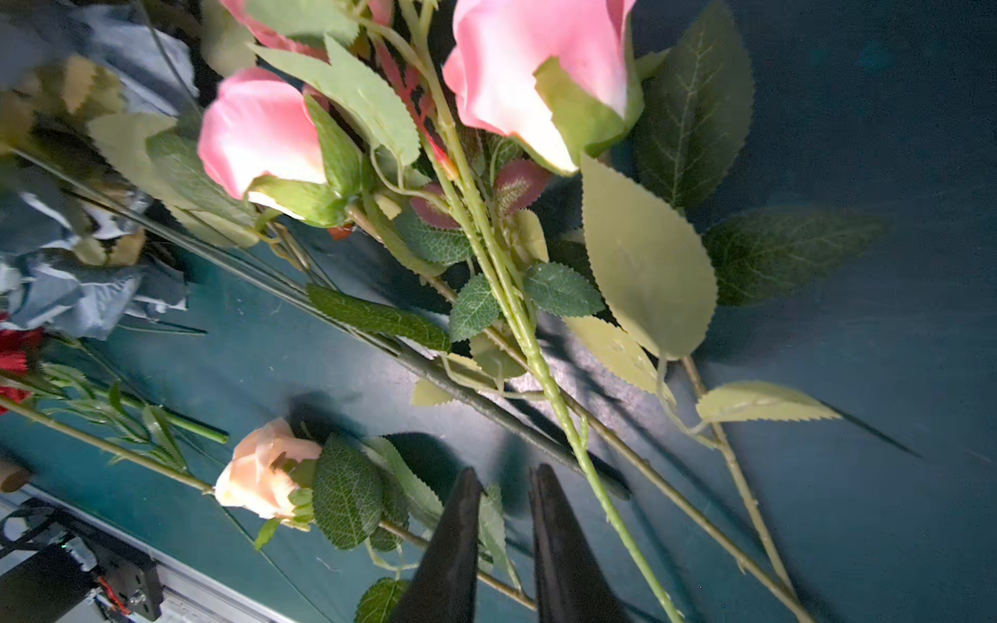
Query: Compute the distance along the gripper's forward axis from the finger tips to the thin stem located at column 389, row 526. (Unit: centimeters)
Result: around 5.8 cm
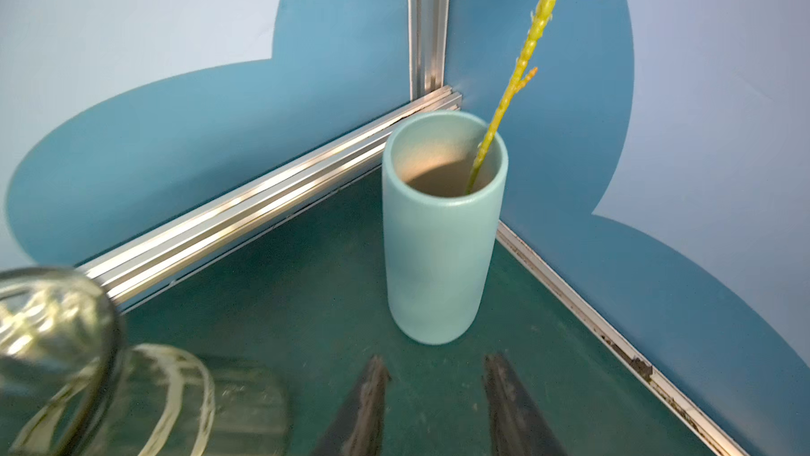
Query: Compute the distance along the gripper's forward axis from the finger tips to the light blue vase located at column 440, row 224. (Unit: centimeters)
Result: around 9.1 cm
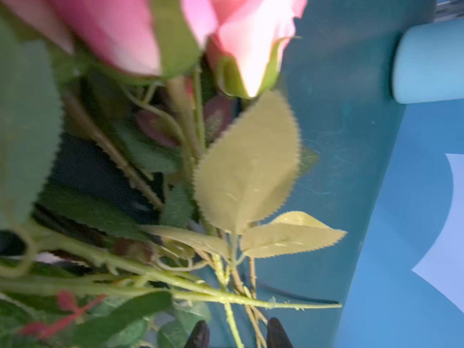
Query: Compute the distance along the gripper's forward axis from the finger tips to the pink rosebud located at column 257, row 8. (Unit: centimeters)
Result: around 5.8 cm
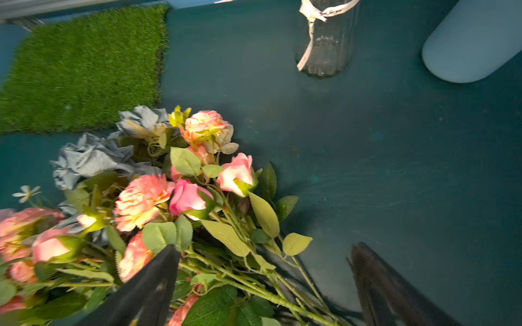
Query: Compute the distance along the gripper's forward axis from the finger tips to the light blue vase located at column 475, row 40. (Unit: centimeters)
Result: around 20.0 cm
